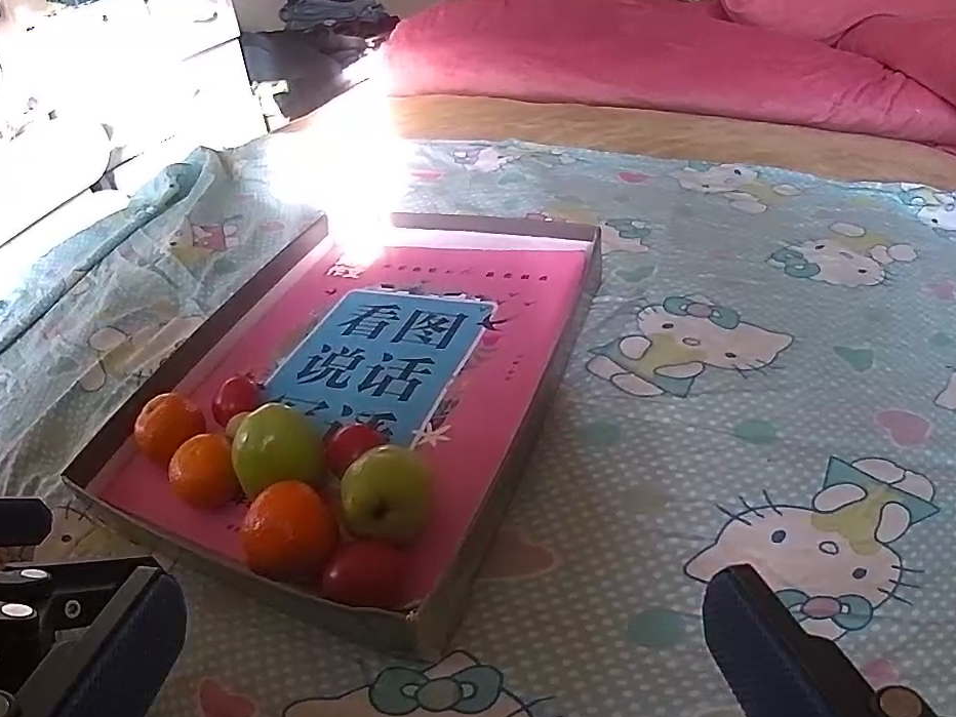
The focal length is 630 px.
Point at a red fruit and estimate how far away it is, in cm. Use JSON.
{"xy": [366, 571], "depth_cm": 23.5}
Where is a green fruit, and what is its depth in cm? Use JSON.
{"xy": [276, 442], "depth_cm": 27.3}
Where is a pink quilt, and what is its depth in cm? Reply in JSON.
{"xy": [897, 35], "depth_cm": 58.2}
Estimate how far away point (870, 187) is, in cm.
48.0
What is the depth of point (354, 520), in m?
0.249
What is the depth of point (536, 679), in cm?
22.0
